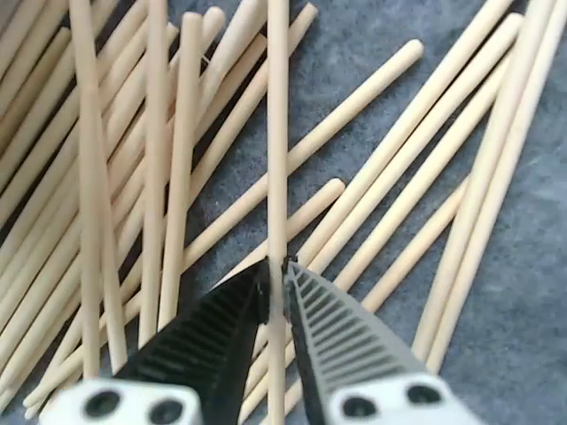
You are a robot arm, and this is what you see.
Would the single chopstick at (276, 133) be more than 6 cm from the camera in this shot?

Yes.

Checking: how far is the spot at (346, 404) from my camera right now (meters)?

About 0.074 m.

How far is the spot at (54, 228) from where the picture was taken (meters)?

About 0.140 m.

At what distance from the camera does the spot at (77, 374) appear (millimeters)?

About 160 mm.

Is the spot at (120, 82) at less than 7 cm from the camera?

No.

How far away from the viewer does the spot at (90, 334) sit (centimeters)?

About 14.8 cm.

